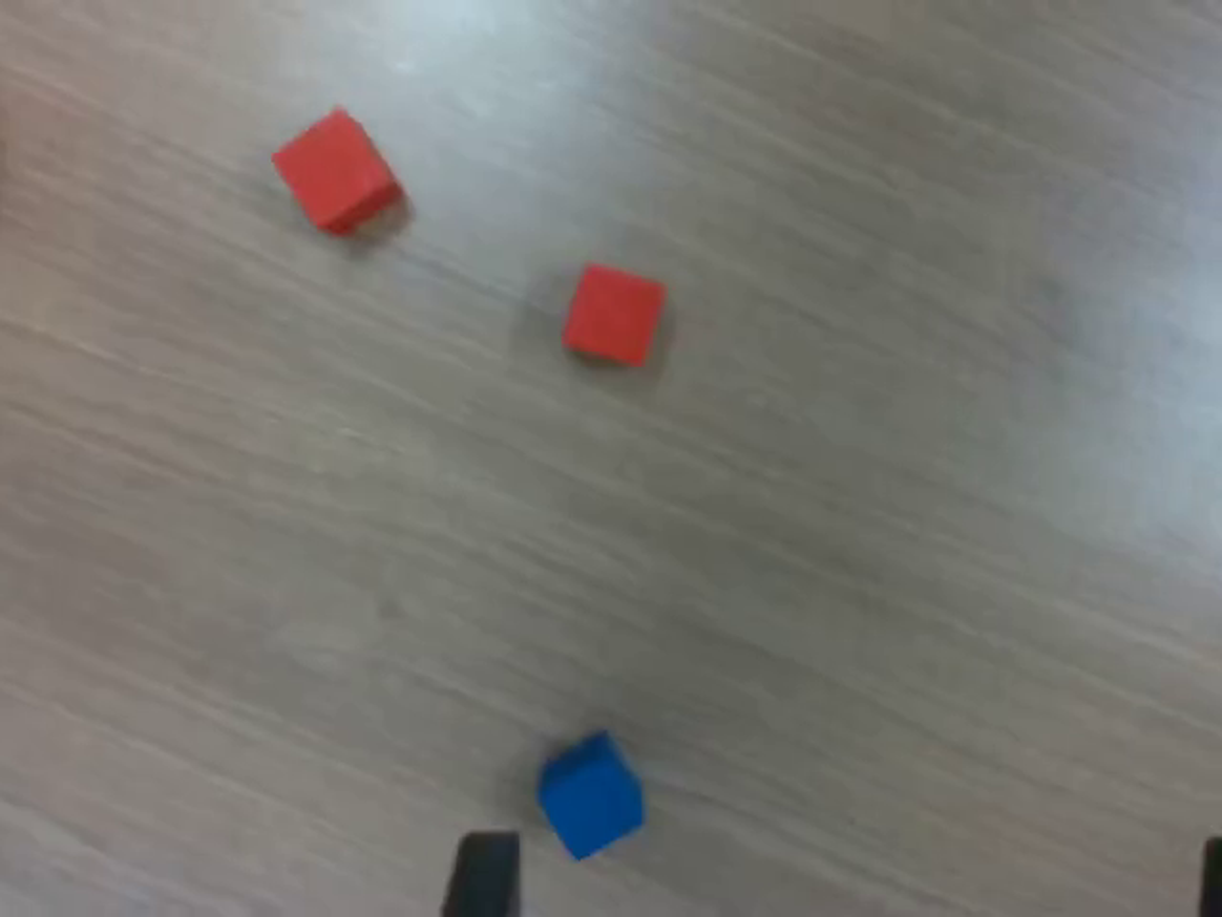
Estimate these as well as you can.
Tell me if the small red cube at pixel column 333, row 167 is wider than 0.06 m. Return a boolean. False
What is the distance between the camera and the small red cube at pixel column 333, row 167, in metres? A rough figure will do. 0.34 m.
